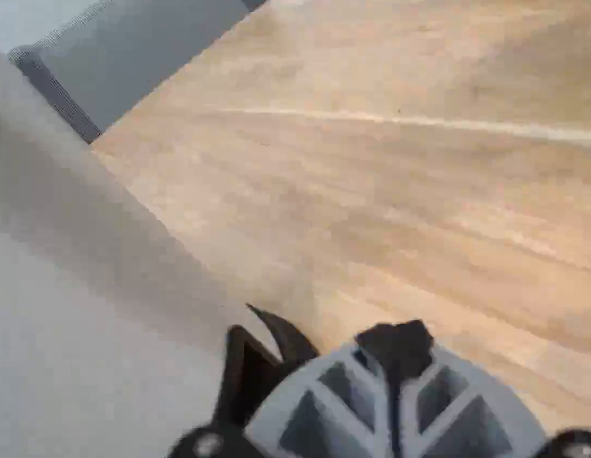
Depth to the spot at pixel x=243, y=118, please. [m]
0.475 m
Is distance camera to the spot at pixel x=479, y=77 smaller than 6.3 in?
no
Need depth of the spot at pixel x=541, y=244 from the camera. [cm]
17.5 cm
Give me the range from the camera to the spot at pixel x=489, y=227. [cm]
19.7 cm
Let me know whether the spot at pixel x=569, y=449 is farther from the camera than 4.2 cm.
yes
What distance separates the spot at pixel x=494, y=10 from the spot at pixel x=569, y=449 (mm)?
348 mm
